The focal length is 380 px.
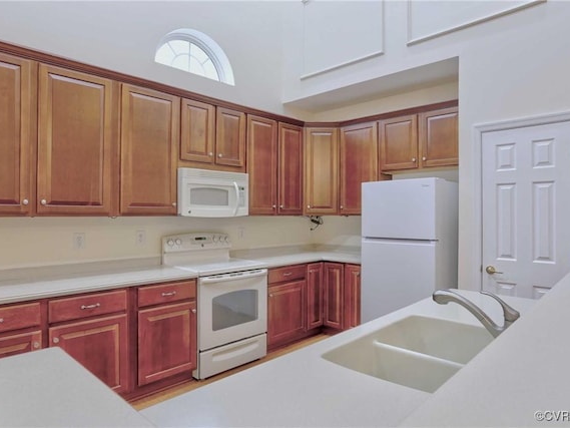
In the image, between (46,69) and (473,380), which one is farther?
(46,69)

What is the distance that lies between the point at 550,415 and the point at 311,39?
14.2 feet

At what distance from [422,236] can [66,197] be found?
2645mm

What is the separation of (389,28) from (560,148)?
1814 mm

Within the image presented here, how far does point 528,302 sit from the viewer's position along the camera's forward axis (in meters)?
1.71

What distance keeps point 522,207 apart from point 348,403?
2.51m

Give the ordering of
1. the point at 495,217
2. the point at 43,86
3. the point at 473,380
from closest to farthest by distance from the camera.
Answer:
the point at 473,380, the point at 43,86, the point at 495,217

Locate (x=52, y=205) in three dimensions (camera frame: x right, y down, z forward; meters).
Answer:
(-1.48, -0.05, 2.36)

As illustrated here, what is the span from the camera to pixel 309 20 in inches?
165

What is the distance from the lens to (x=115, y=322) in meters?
2.42

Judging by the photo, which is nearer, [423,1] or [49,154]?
[49,154]

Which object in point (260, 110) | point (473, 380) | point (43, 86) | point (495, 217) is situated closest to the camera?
point (473, 380)

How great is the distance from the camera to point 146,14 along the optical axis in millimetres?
3258

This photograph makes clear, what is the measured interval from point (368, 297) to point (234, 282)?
48.9 inches

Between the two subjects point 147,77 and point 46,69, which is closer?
point 46,69

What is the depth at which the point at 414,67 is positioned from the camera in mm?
3343

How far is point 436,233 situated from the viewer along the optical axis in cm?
304

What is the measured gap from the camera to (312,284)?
3.82 m

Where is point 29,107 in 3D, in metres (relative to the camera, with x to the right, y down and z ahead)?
(-1.57, -0.65, 2.28)

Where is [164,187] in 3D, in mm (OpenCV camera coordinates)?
(-944, -204, 2936)

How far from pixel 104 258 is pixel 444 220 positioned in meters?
2.75

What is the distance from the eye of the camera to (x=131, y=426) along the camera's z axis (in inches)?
18.9

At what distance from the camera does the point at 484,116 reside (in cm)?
291
